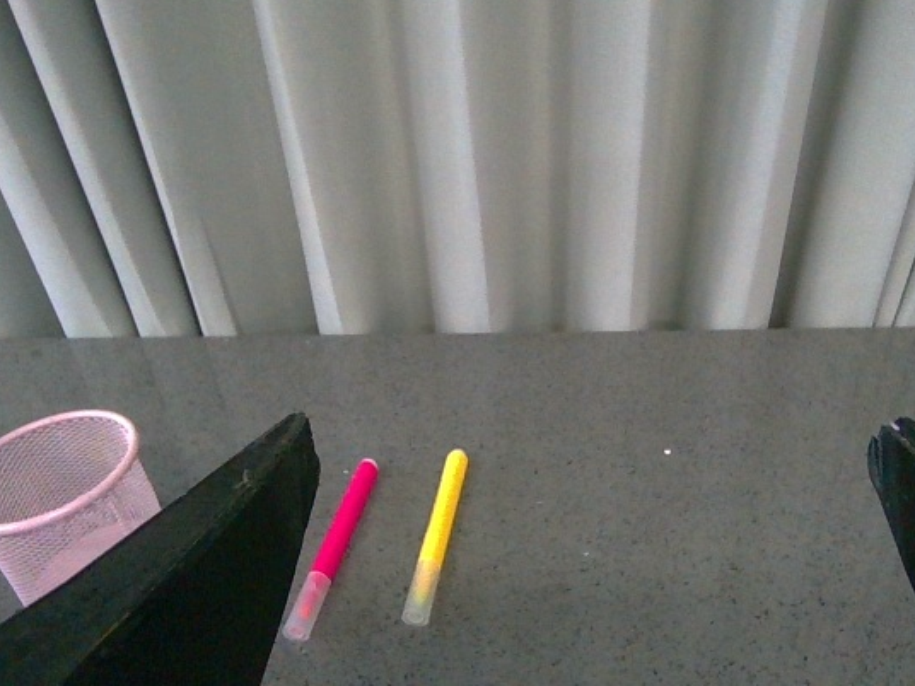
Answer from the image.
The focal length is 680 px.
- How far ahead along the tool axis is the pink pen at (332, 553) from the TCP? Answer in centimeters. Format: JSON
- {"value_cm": 20.2}
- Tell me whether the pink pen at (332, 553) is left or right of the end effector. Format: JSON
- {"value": "left"}
